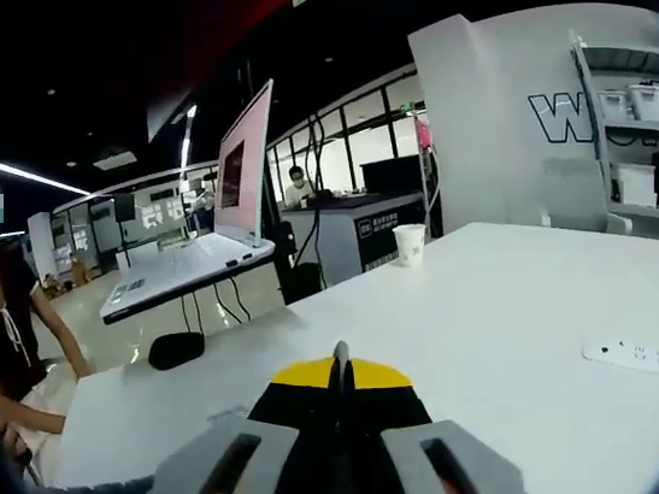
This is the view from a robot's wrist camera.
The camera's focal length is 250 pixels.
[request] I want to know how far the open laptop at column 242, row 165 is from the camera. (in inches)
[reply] Approximately 15.6 inches.
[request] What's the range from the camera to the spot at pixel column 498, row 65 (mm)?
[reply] Roughly 1497 millimetres from the viewpoint.
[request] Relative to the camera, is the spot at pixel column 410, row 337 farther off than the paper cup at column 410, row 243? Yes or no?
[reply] No
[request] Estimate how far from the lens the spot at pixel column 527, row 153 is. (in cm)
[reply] Estimated at 162.8 centimetres.
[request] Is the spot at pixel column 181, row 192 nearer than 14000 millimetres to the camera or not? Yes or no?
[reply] Yes
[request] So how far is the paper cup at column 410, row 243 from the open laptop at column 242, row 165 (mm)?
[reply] ~362 millimetres
